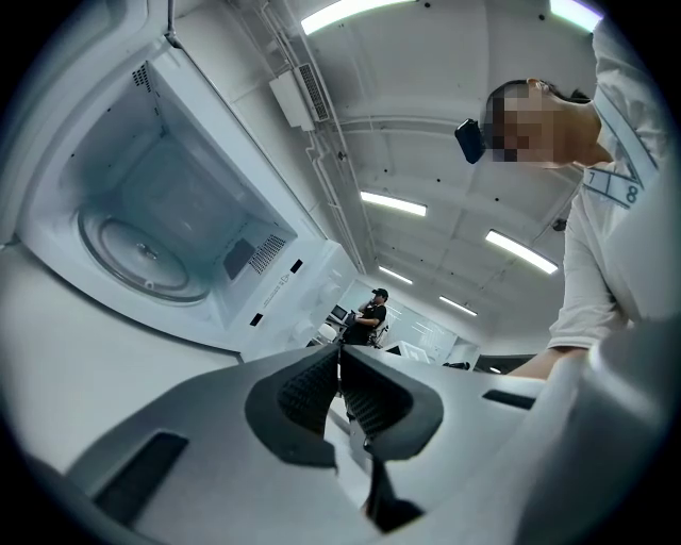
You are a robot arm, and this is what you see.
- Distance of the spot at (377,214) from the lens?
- 4.08 metres
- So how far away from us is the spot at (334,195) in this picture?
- 3.16 metres
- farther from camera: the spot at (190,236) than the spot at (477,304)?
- nope
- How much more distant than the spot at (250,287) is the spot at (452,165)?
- 1.69 metres
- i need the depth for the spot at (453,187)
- 2.22 metres
